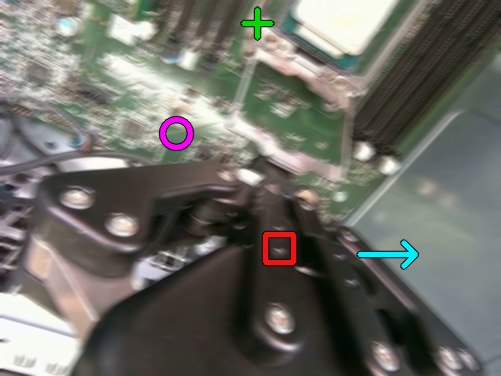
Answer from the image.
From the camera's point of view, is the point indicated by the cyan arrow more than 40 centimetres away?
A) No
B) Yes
A

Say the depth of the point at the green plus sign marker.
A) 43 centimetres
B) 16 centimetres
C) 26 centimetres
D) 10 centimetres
B

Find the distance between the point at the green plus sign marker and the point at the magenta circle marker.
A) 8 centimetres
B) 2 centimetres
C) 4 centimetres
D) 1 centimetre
A

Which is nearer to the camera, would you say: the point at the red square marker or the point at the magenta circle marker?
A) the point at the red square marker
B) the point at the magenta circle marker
A

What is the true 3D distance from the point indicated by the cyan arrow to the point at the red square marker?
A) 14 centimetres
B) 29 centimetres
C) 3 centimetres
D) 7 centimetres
A

